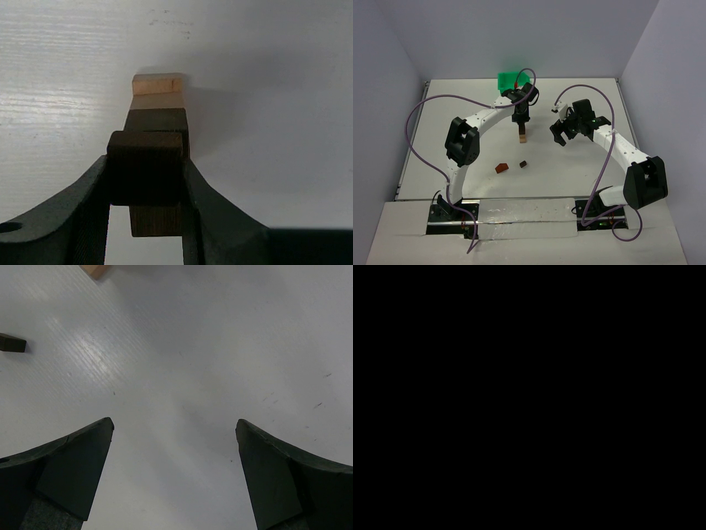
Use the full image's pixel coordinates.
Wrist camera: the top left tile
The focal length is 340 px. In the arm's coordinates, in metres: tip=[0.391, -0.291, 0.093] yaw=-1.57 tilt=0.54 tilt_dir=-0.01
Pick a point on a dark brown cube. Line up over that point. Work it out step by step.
Dark brown cube: at (145, 175)
Going straight down, the gripper lands at: (146, 161)
Error right in the image ≈ 0.000 m
Error up in the image ≈ -0.002 m
Image right, in the arm's axes = (cos(yaw), sin(yaw)) = (cos(-1.57), sin(-1.57)) = (0.001, -1.000)
Image up, in the arm's axes = (-sin(yaw), cos(yaw)) = (1.000, 0.001)
Move = error right × image right + error up × image up = 0.000 × (0.001, -1.000) + (-0.002) × (1.000, 0.001) = (-0.002, 0.000) m
Goal = tip + move = (0.391, -0.291) + (-0.002, 0.000) = (0.389, -0.291) m
Length of the move = √((-0.002)² + 0.000²) = 0.002 m
Lined up before the move (within 0.02 m)? 0.002 < 0.02, so yes
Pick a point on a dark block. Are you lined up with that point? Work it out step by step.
Dark block: at (157, 121)
Going straight down, the gripper lands at: (146, 161)
Error right in the image ≈ 0.005 m
Error up in the image ≈ 0.010 m
Image right, in the arm's axes = (cos(yaw), sin(yaw)) = (cos(-1.57), sin(-1.57)) = (0.001, -1.000)
Image up, in the arm's axes = (-sin(yaw), cos(yaw)) = (1.000, 0.001)
Move = error right × image right + error up × image up = 0.005 × (0.001, -1.000) + 0.010 × (1.000, 0.001) = (0.010, -0.005) m
Goal = tip + move = (0.391, -0.291) + (0.010, -0.005) = (0.401, -0.296) m
Length of the move = √(0.010² + (-0.005)²) = 0.011 m
Lined up (within 0.02 m)? 0.011 < 0.02, so yes
